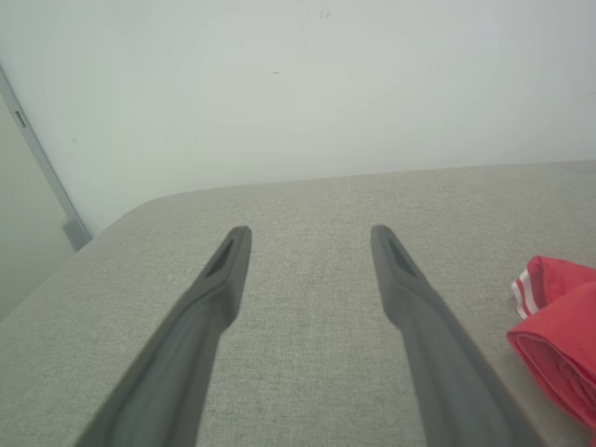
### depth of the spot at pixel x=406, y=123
0.631 m.

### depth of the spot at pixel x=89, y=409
0.228 m.

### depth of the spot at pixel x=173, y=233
0.420 m.

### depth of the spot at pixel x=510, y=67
0.548 m.

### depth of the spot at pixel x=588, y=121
0.577 m.

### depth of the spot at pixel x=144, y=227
0.459 m.

